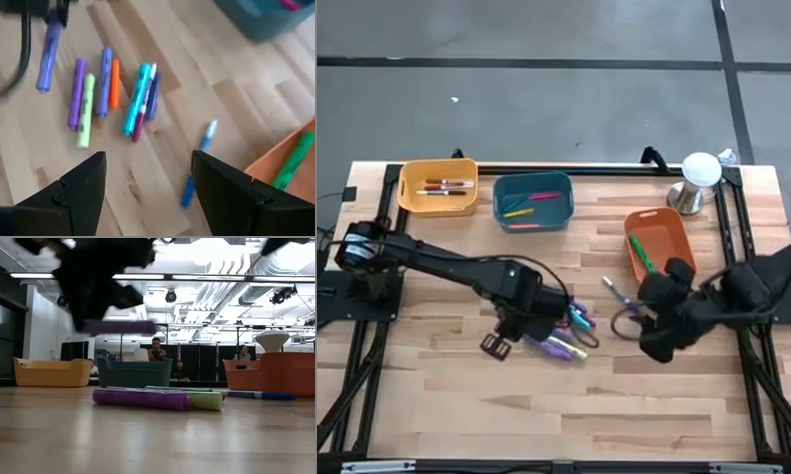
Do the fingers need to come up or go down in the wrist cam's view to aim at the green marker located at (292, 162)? down
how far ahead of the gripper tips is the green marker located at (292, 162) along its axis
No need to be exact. 17 centimeters
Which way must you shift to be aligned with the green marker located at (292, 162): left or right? right
